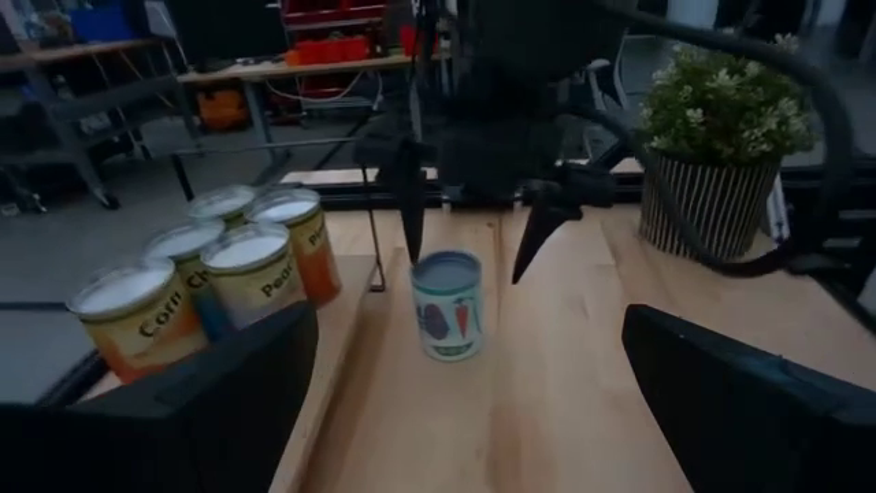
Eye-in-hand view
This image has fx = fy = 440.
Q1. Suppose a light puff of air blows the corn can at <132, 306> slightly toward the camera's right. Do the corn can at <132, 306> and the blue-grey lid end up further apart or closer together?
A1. Closer together

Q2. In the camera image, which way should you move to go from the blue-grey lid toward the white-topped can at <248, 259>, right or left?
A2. Left

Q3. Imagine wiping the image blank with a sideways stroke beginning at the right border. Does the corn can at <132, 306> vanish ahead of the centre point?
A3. No

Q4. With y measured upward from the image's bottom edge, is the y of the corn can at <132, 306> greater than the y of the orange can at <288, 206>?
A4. No

